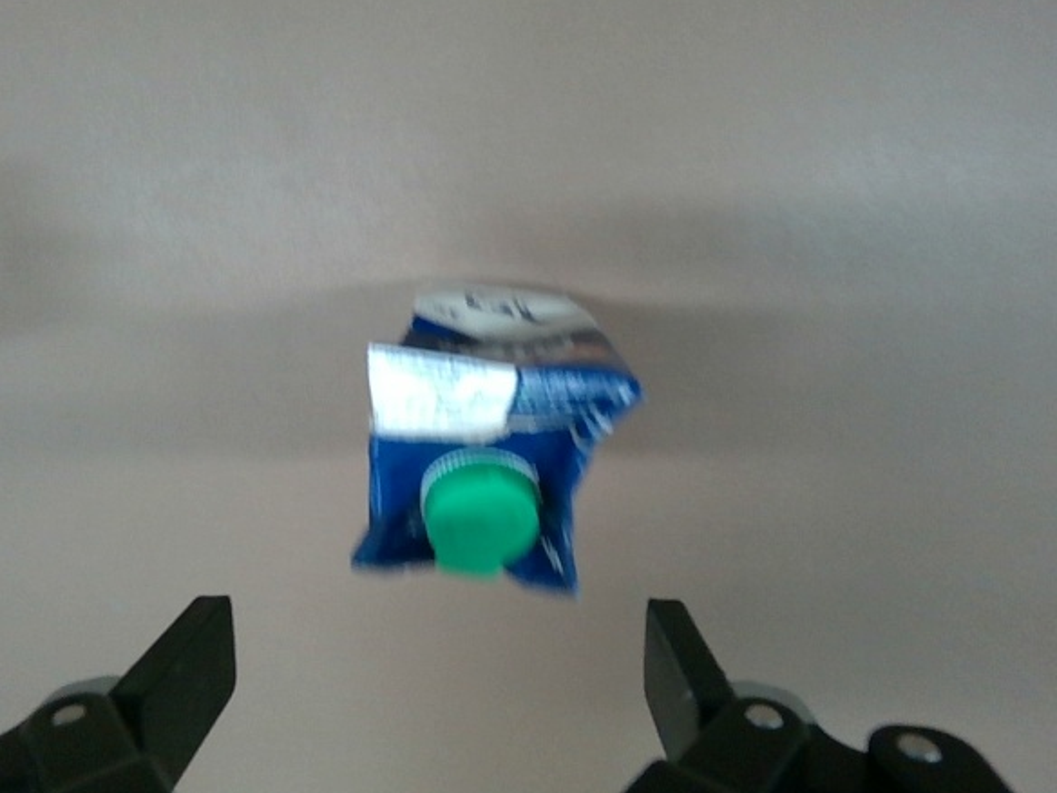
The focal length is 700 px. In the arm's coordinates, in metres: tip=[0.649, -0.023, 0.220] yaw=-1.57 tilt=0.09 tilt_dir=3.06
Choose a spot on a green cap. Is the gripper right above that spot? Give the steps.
Green cap: at (480, 493)
Where the gripper would land: (467, 421)
Offset right in the image ≈ 0.010 m
Offset up in the image ≈ 0.030 m, after correcting for the viewing angle (in raw pixels, the point is below the landing spot)
Image right, in the arm's axes = (cos(yaw), sin(yaw)) = (cos(-1.57), sin(-1.57)) = (0.001, -1.000)
Image up, in the arm's axes = (-sin(yaw), cos(yaw)) = (1.000, 0.001)
Move = offset right × image right + offset up × image up = 0.010 × (0.001, -1.000) + 0.030 × (1.000, 0.001) = (0.030, -0.010) m
Goal = tip + move = (0.649, -0.023) + (0.030, -0.010) = (0.679, -0.033) m
Length of the move = √(0.030² + (-0.010)²) = 0.032 m
Lined up (within 0.02 m)? 0.032 ≥ 0.02, so no
